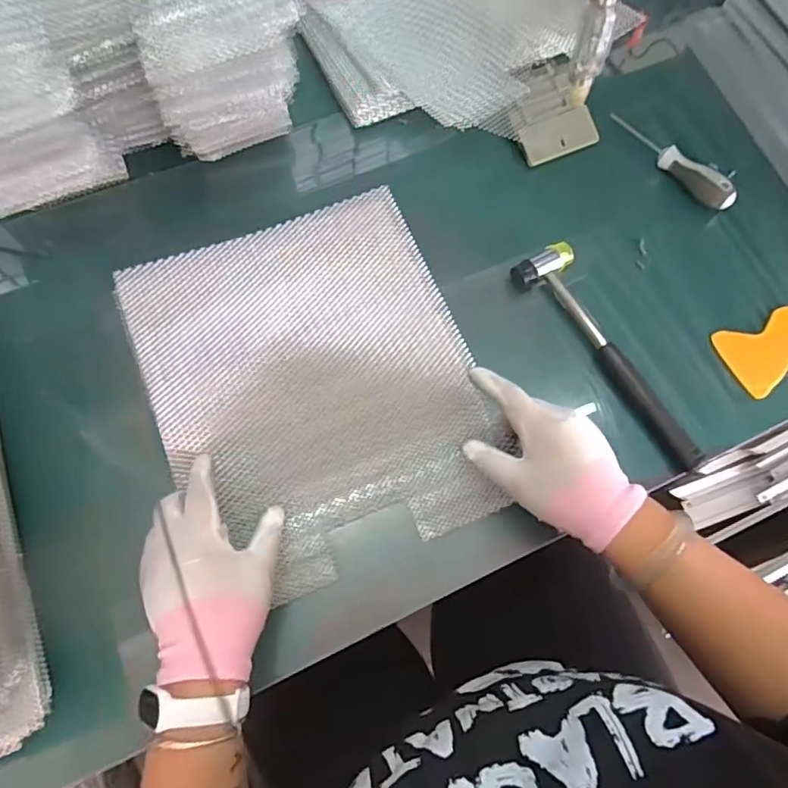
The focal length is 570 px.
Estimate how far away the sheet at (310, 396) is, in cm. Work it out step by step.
Endpoints: (191, 250), (332, 582)
Actual span ≈ 32.3 cm
Span in the image = sqrt((332 - 191)^2 + (582 - 250)^2) = 361 px
Depth = focal length * actual span / span in the image = 570 * 32.3 / 361 = 51.0 cm
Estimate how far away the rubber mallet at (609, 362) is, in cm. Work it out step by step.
Endpoints: (544, 248), (687, 471)
Actual span ≈ 24.6 cm
Span in the image = sqrt((687 - 544)^2 + (471 - 248)^2) = 265 px
Depth = focal length * actual span / span in the image = 570 * 24.6 / 265 = 52.9 cm
